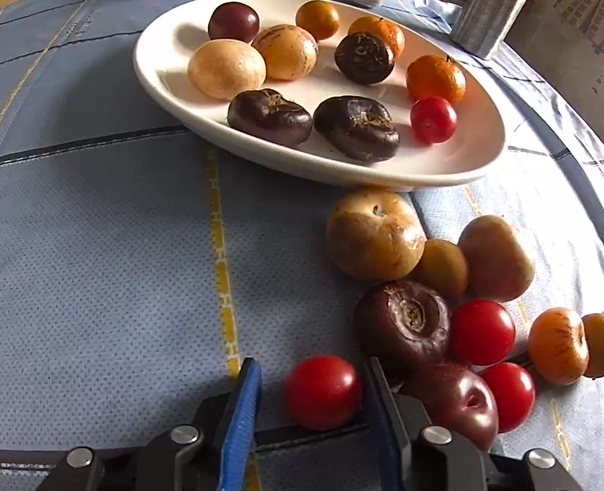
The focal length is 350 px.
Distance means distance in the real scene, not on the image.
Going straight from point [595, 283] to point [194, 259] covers twenty-eight centimetres.
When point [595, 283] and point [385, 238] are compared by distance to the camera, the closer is point [385, 238].
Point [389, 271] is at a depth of thirteen centimetres.
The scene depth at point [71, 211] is fourteen centimetres.
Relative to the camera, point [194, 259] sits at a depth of fourteen centimetres.
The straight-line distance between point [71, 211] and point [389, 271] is fifteen centimetres.
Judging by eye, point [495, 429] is ten centimetres from the camera.
